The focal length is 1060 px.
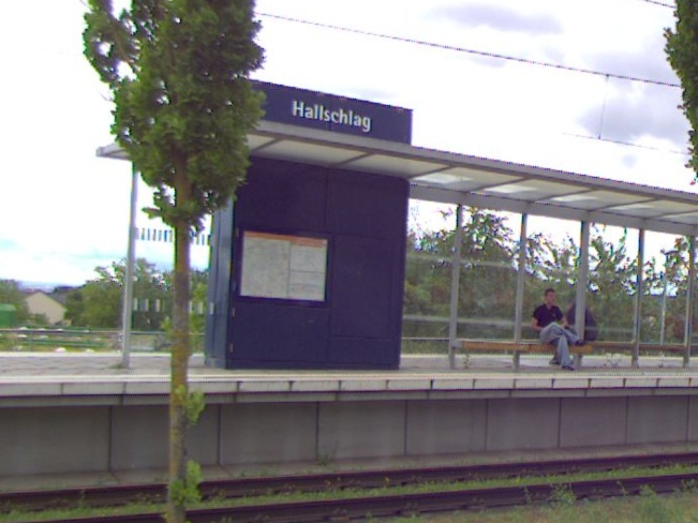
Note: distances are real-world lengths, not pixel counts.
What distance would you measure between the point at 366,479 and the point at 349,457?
4.38ft

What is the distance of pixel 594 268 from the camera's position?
32.3 meters

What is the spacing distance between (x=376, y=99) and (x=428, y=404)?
4.31 meters

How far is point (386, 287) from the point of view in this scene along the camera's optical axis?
15.4 meters

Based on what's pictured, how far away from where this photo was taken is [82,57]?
748 cm

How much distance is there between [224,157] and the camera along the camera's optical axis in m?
6.90

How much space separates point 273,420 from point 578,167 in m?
5.33

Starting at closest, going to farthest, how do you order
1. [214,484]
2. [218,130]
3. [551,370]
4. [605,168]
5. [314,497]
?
[218,130] < [314,497] < [214,484] < [551,370] < [605,168]

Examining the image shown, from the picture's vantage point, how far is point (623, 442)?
1441 cm

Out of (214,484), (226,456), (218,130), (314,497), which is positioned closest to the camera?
(218,130)

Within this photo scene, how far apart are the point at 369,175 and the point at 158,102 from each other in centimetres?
860

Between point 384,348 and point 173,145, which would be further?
point 384,348

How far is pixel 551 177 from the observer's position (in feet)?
50.1

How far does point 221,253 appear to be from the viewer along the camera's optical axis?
47.7 ft

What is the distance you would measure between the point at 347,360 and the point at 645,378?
4211 mm

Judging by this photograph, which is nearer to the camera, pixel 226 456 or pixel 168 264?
pixel 168 264

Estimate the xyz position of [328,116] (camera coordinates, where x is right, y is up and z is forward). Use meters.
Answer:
(-0.22, 1.91, 15.08)

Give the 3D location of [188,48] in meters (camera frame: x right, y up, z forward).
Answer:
(-0.91, 1.20, 6.71)

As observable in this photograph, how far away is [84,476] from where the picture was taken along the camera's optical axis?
11059 mm

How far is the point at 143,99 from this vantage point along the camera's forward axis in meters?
7.03

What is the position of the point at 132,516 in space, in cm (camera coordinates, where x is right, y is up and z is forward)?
(-183, -214, 964)

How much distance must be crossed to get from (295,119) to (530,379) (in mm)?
4370

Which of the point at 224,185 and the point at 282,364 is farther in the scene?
the point at 282,364
